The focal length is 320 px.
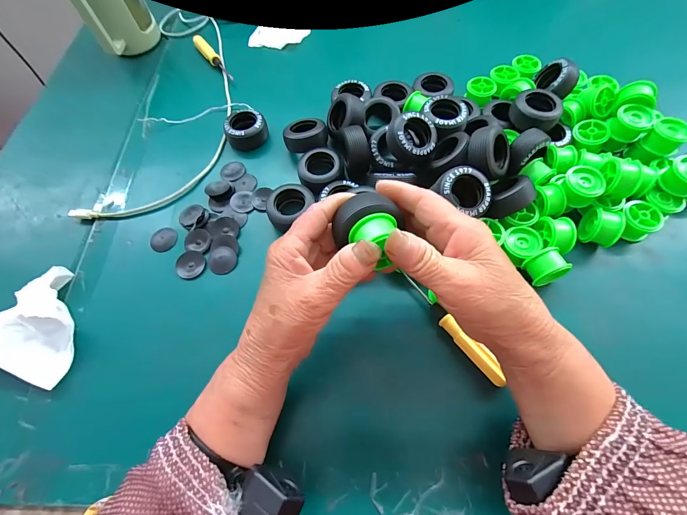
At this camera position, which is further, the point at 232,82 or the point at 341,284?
the point at 232,82

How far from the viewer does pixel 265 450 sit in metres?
0.22

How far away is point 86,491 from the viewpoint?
9.52 inches

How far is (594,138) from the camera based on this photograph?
1.120 ft

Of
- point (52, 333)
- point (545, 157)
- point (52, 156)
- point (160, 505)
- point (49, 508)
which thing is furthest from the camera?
point (52, 156)

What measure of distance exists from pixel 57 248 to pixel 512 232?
0.46m

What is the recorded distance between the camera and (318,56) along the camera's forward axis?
0.49 metres

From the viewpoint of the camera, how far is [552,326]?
0.18 metres

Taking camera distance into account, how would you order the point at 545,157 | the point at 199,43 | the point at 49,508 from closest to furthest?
the point at 49,508 < the point at 545,157 < the point at 199,43

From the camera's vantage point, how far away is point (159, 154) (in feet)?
1.28

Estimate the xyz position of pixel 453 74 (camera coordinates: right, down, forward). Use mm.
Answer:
(189, -314, 556)

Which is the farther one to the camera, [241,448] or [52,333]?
[52,333]

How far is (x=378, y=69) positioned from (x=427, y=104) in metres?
0.23

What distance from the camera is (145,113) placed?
41.9cm

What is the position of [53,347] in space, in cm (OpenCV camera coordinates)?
(-25.6, 7.9, 28.6)

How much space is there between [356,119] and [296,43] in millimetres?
231

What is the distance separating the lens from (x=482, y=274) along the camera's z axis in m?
0.18

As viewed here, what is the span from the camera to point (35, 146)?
395mm

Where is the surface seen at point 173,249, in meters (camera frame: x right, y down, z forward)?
(-0.176, -0.008, 0.335)

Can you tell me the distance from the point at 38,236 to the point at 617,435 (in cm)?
52.1

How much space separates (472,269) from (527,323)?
4.3 cm

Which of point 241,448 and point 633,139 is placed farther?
point 633,139

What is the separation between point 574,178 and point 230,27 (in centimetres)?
52.8
